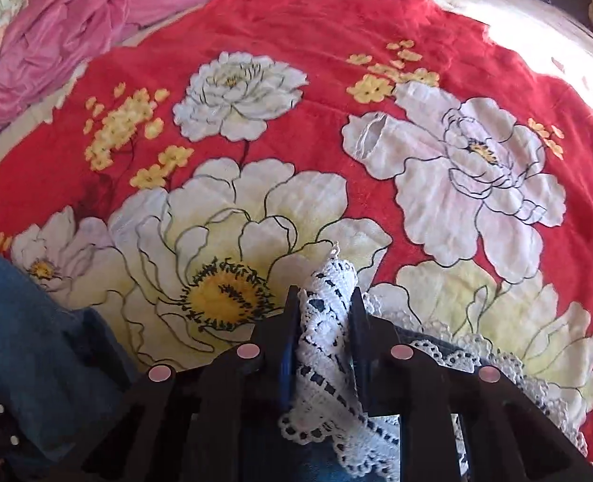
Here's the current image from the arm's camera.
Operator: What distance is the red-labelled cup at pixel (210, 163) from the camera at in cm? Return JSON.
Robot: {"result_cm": null}
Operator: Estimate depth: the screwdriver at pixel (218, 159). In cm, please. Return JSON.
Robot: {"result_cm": null}
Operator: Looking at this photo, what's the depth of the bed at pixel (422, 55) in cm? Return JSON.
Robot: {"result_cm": 22.5}
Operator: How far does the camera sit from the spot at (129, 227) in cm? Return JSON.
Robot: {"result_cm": 16.1}
